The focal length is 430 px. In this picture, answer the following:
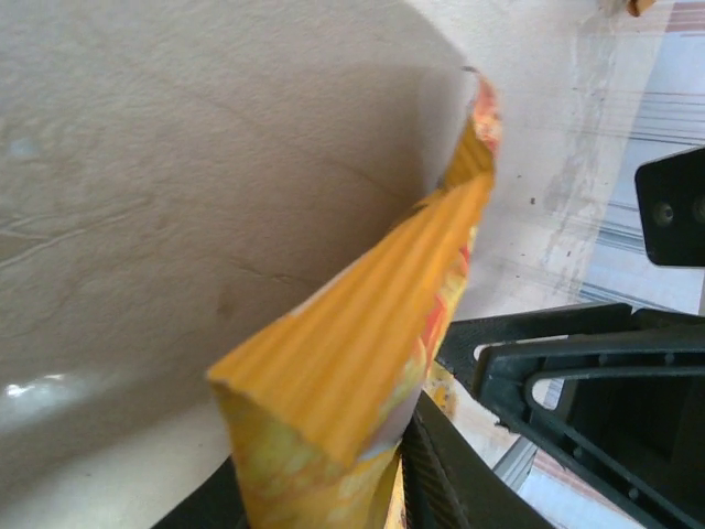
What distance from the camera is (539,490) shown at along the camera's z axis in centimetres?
56.0

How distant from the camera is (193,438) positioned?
100 mm

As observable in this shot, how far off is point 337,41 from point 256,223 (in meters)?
0.05

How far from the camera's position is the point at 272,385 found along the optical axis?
0.06m

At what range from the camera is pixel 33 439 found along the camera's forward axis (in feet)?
0.24

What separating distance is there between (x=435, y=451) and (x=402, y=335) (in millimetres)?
19

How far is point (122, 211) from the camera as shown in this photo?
0.240ft

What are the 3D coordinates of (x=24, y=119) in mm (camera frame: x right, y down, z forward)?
(-45, -20, 59)

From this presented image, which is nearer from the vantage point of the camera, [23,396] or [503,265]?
[23,396]

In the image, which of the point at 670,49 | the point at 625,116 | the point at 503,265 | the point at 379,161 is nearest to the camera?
the point at 379,161

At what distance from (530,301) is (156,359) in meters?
0.27

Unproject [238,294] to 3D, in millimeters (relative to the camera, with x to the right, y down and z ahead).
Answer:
(-25, 8, 98)

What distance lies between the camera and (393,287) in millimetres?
78

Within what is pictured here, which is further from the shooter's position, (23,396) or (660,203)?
(660,203)

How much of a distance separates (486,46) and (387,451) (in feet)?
0.46

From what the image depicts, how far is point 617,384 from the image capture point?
14.2cm

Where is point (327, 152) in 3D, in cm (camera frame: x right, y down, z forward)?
(-0.5, -2.7, 10.6)

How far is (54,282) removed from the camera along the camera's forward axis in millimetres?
68

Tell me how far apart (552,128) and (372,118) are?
0.512ft

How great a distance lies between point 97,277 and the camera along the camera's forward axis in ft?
0.24

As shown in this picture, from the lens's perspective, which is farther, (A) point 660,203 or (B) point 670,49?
(B) point 670,49

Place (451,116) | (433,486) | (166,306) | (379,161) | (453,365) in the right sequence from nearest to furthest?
(433,486) → (166,306) → (379,161) → (451,116) → (453,365)
